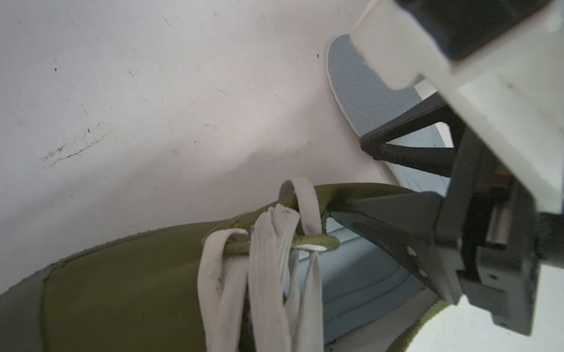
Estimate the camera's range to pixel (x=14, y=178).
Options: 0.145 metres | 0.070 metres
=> 0.145 metres
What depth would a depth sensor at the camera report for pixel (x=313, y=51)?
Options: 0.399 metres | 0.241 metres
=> 0.241 metres
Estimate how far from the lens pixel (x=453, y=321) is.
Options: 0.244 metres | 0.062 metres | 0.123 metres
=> 0.244 metres
